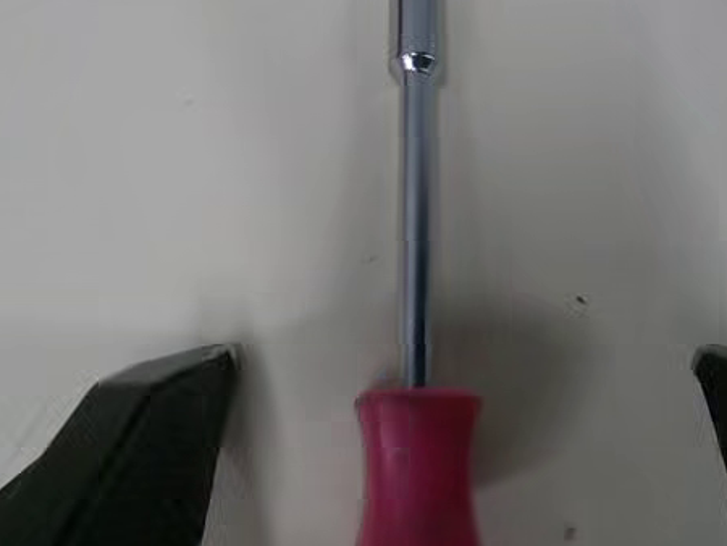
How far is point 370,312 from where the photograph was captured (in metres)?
0.103

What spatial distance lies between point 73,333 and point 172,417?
34mm

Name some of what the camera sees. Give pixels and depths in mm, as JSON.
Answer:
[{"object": "handle", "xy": [419, 545], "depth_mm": 81}]

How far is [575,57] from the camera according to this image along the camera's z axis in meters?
0.118

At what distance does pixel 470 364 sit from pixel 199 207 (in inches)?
2.00

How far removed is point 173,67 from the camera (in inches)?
4.42

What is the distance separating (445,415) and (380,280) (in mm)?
26

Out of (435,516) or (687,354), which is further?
(687,354)

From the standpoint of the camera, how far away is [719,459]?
0.326 ft

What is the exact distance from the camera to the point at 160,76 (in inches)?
4.40

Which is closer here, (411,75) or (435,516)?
(435,516)

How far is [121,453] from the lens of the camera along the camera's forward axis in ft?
0.211

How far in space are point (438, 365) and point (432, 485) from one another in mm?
22

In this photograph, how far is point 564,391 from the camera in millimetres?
101

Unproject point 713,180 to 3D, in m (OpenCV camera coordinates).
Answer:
(0.065, -0.017, 0.114)

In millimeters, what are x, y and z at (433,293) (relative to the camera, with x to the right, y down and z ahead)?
(12, 3, 104)

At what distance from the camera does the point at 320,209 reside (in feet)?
0.352
